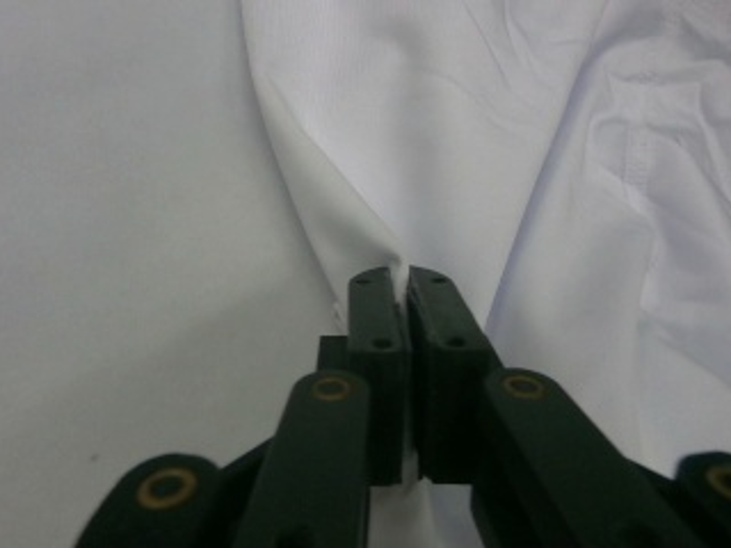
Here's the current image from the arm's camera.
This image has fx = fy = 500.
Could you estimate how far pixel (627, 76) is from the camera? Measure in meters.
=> The depth of pixel (627, 76) is 0.195 metres.
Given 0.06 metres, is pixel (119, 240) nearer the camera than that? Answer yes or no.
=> No
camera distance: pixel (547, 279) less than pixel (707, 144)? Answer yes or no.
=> Yes
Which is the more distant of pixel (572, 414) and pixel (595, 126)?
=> Of pixel (572, 414) and pixel (595, 126), the one farther from the camera is pixel (595, 126).
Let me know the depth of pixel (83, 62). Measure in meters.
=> The distance from the camera to pixel (83, 62) comes out to 0.122 metres.
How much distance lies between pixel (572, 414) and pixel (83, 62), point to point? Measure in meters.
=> A straight line from pixel (572, 414) to pixel (83, 62) would be 0.134 metres long.
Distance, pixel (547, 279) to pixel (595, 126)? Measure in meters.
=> Taking depth into account, pixel (547, 279) and pixel (595, 126) are 0.074 metres apart.
